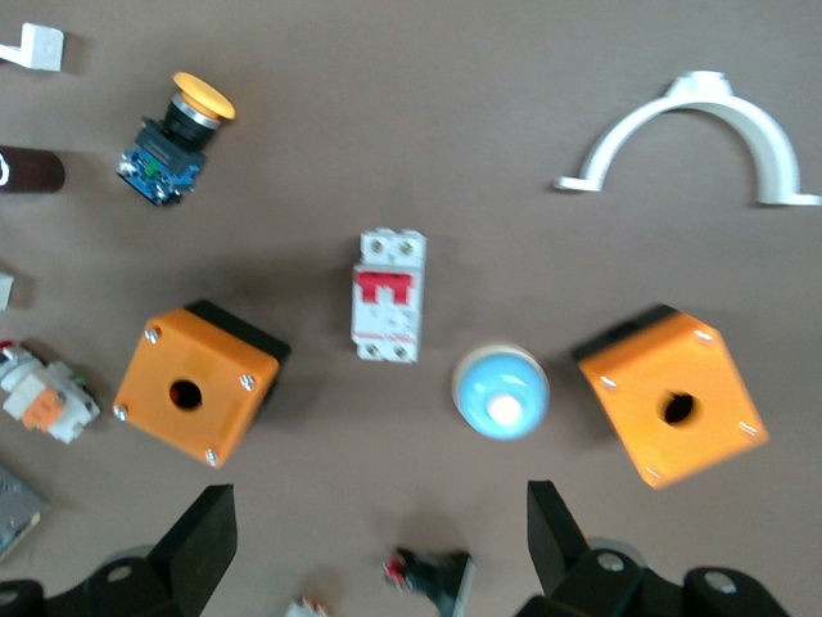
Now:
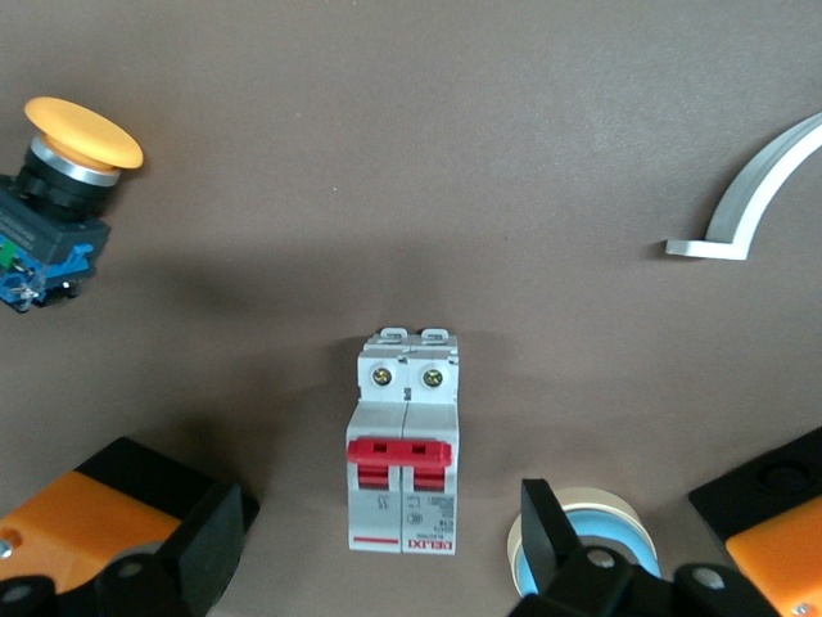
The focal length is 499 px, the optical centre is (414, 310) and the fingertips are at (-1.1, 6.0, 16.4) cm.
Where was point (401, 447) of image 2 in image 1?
[386, 276]
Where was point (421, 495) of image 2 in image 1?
[397, 309]
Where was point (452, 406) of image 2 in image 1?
[418, 267]
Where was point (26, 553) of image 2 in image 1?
[165, 340]
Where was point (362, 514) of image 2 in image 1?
[362, 319]
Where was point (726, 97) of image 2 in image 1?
[593, 92]
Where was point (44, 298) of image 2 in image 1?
[167, 199]
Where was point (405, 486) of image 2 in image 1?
[387, 302]
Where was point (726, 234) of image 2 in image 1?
[589, 175]
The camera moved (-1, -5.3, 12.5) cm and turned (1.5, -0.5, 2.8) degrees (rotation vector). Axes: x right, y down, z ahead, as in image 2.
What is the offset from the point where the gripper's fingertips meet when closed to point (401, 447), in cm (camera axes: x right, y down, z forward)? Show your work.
In image 1: (386, 276)
Lens distortion: small
Without the rotation = (386, 276) rotated by (-1.5, 0.5, -2.8) degrees = (389, 290)
Disparity in y = 290 - 447 = -157 px
Pixels from centre = 290 - 310 = -20 px
Depth = (focal length · move down - pixels from centre · move ahead) / disparity = (499 · (-5.3) - (-20) · 12.5) / (-157) = (-2644.7 - (-250)) / (-157) = -2394.7 / (-157) = 15.3 cm
Right of the camera = (x - centre x) · depth / focal length = (401 - 414) · 15.3 / 499 = -0.4 cm
Down from the camera = (y - centre y) · depth / focal length = (447 - 310) · 15.3 / 499 = 4.2 cm
From the fingertips = (right, down, depth) - fingertips = (-0.4, 4.2, 15.3) - (-1.1, 6.0, 16.4) = (0.7, -1.8, -1.1) cm
Between the fingers? no
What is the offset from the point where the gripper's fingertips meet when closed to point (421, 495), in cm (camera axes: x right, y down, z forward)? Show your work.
In image 1: (397, 309)
Lens distortion: small
Without the rotation = (397, 309) rotated by (-1.5, 0.5, -2.8) degrees = (402, 323)
Disparity in y = 323 - 495 = -172 px
Pixels from centre = 323 - 310 = 13 px
Depth = (focal length · move down - pixels from centre · move ahead) / disparity = (499 · (-5.3) - 13 · 12.5) / (-172) = (-2644.7 - 162.5) / (-172) = -2807.2 / (-172) = 16.3 cm
Right of the camera = (x - centre x) · depth / focal length = (421 - 414) · 16.3 / 499 = 0.2 cm
Down from the camera = (y - centre y) · depth / focal length = (495 - 310) · 16.3 / 499 = 6.0 cm
From the fingertips = (right, down, depth) - fingertips = (0.2, 6.0, 16.3) - (-1.1, 6.0, 16.4) = (1.3, 0.0, -0.1) cm
Between the fingers? yes
